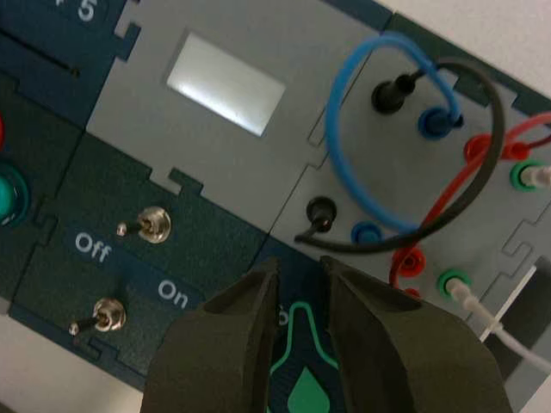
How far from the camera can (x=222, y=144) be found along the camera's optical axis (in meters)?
0.166

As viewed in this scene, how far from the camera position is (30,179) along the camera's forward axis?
0.176 metres

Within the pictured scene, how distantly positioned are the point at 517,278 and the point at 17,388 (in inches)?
14.76

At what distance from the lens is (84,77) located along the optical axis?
16.6 cm

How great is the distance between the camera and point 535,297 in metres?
0.171

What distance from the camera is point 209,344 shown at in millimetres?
75

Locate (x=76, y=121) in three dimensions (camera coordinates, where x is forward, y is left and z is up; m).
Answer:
(0.170, 0.093, 0.040)

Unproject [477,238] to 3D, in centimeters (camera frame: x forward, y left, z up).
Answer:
(16.1, -8.9, -1.4)

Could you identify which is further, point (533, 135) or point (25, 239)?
point (25, 239)

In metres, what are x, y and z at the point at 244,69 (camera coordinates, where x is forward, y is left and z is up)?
(0.160, 0.014, 0.060)

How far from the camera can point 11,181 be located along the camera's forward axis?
0.175 meters

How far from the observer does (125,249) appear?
0.584 ft

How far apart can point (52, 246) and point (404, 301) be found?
16.9cm

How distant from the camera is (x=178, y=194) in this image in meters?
0.171

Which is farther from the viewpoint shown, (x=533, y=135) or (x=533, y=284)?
(x=533, y=284)

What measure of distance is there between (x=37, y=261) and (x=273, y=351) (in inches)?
4.99

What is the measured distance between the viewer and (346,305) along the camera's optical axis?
0.105 metres

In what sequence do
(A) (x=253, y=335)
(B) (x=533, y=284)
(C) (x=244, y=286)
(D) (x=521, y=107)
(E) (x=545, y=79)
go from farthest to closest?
(E) (x=545, y=79)
(B) (x=533, y=284)
(D) (x=521, y=107)
(C) (x=244, y=286)
(A) (x=253, y=335)

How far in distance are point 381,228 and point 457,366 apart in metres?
0.098

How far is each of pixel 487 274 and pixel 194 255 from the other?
0.134m

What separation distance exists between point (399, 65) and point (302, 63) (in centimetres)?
4.0

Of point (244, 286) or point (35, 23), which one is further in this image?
point (35, 23)

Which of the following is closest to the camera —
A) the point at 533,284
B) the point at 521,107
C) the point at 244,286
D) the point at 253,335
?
the point at 253,335
